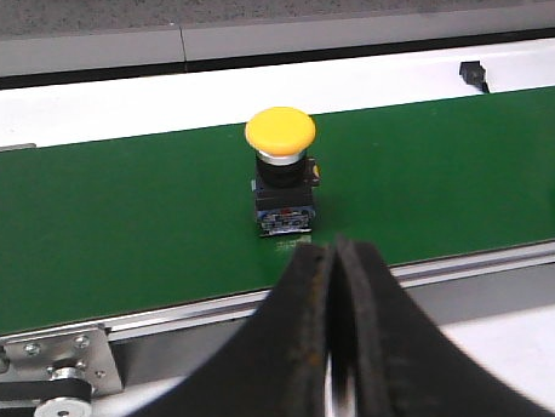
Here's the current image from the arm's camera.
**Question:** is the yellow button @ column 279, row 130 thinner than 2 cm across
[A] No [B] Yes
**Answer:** A

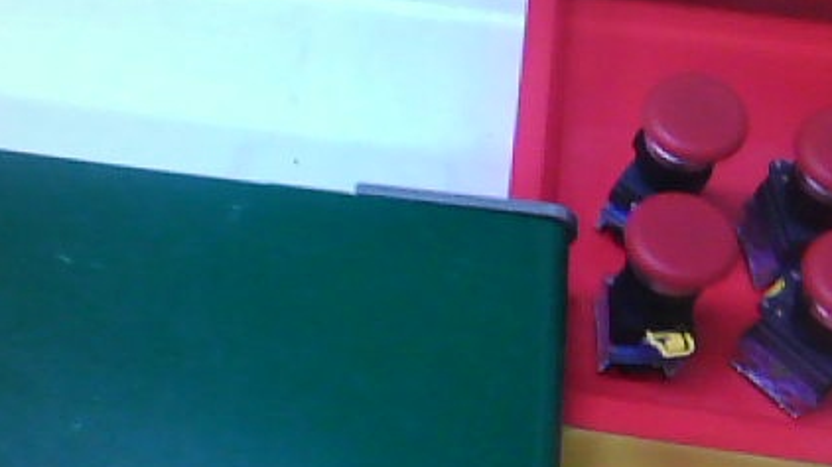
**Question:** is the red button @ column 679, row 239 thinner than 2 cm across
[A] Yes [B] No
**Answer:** B

